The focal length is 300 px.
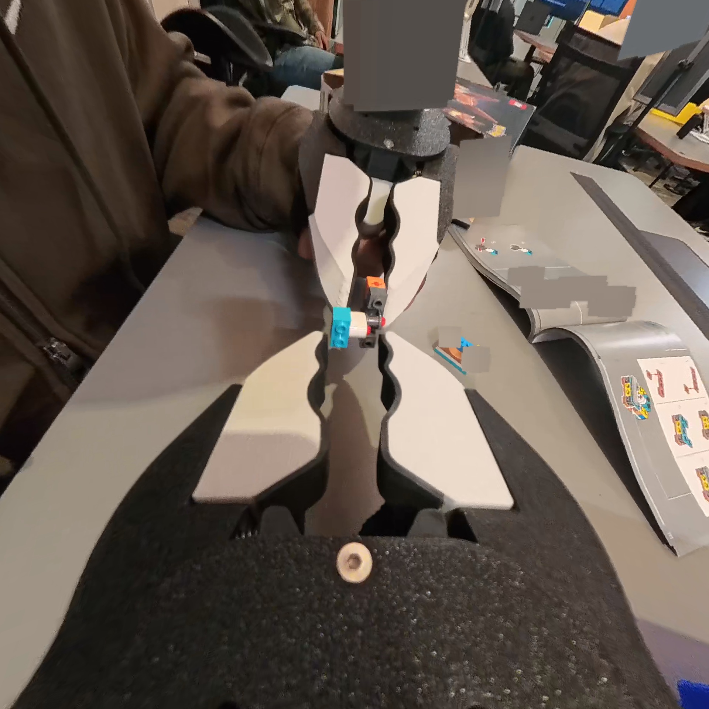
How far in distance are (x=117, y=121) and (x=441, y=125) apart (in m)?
0.21

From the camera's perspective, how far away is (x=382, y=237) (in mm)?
204

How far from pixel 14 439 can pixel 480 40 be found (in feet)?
14.69

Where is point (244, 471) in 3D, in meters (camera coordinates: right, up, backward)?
(-0.025, -0.027, -0.068)

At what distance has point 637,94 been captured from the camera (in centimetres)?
146.5

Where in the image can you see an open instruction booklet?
[613, 345]

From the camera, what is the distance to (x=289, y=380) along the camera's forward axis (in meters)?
0.10

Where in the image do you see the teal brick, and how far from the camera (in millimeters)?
[339, 328], 131 millimeters

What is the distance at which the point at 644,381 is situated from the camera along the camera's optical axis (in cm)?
23.1

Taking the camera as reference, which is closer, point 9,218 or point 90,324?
point 9,218

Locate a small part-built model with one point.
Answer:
(449, 355)

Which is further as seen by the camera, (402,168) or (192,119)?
(192,119)

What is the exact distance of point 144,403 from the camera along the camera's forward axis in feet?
0.59

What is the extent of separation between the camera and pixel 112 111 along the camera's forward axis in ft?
0.62

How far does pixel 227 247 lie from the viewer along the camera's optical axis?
0.892ft

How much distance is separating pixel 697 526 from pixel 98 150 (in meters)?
0.45

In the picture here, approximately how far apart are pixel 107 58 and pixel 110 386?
0.646 feet

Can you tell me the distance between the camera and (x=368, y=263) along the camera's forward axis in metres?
0.22

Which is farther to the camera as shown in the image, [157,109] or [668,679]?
[157,109]

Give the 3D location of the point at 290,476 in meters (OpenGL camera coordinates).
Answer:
(-0.014, -0.028, -0.067)
